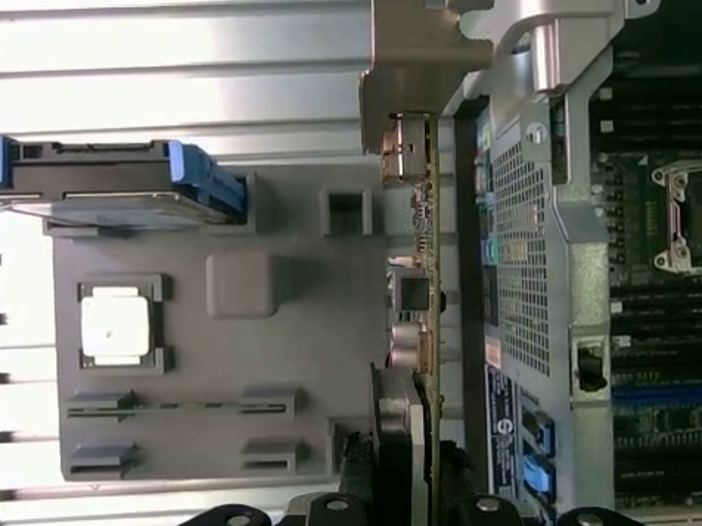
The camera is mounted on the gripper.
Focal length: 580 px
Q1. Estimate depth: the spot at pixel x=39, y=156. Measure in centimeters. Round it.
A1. approx. 24cm

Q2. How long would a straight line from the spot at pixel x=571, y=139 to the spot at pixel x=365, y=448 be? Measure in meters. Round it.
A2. approx. 0.16m

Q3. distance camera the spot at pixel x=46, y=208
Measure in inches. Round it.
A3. approx. 11in

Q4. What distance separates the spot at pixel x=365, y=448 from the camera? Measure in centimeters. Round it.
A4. approx. 15cm

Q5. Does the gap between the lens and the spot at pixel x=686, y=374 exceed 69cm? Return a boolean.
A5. false

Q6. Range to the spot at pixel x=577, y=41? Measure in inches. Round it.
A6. approx. 9in

